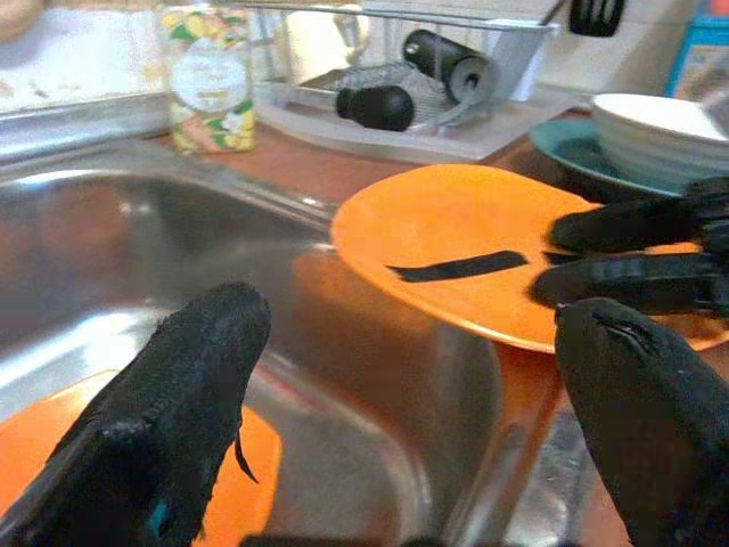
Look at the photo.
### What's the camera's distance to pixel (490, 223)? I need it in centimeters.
30.6 centimeters

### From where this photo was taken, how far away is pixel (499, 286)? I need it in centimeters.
24.2 centimeters

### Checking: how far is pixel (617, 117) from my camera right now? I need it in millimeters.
352 millimeters

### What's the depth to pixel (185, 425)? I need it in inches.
2.5 inches

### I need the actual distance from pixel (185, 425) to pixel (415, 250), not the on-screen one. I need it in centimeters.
20.9 centimeters

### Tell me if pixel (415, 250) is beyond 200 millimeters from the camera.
yes

